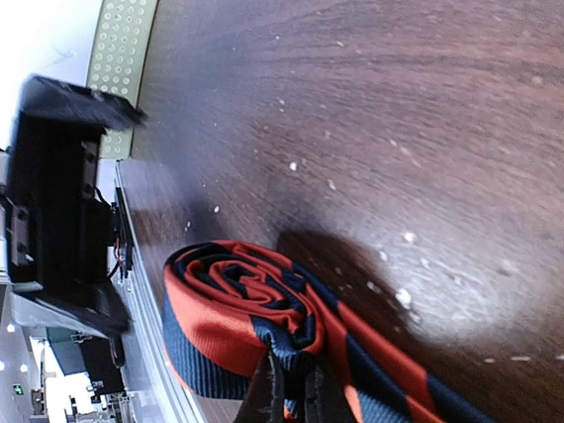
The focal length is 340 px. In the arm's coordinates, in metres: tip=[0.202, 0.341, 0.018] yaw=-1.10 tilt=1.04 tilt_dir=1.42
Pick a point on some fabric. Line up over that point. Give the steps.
Fabric: pixel (240, 301)
Going straight down, the gripper lands at: (296, 363)
Error right in the picture ≈ -0.005 m
Error up in the picture ≈ 0.022 m
Picture right, in the arm's axes = (cos(yaw), sin(yaw)) = (cos(-1.10), sin(-1.10)) = (0.454, -0.891)
Picture up, in the arm's axes = (-sin(yaw), cos(yaw)) = (0.891, 0.454)
Move = error right × picture right + error up × picture up = -0.005 × (0.454, -0.891) + 0.022 × (0.891, 0.454) = (0.017, 0.014) m
Goal = tip + move = (0.202, 0.341) + (0.017, 0.014) = (0.219, 0.355) m
Length of the move = √(0.017² + 0.014²) = 0.022 m
Already lined up (within 0.02 m)? 0.022 ≥ 0.02, so no
